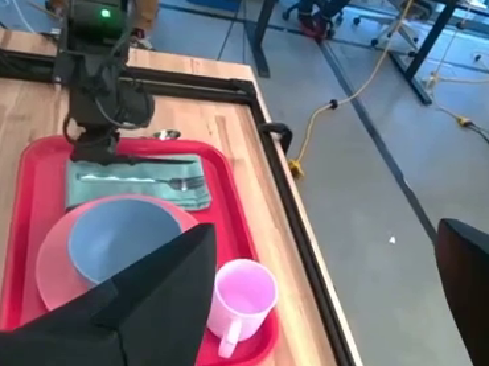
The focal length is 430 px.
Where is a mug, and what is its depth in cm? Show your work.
Position in the image: (246, 284)
Opposite edges: (235, 349), (251, 260)
Size in the image = √((251 − 235)² + (349 − 260)²) = 90 px
Real size ≈ 11.6 cm
Depth = focal length × real size ÷ size in the image = 430 × 11.6 ÷ 90 = 55.4 cm
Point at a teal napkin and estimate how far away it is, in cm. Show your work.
Position in the image: (173, 183)
Opposite edges: (66, 182), (205, 182)
Size in the image = 205 − 66 = 139 px
Real size ≈ 22.9 cm
Depth = focal length × real size ÷ size in the image = 430 × 22.9 ÷ 139 = 70.8 cm
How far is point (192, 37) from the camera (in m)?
3.03
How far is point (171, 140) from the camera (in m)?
0.84
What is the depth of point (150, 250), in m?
0.63
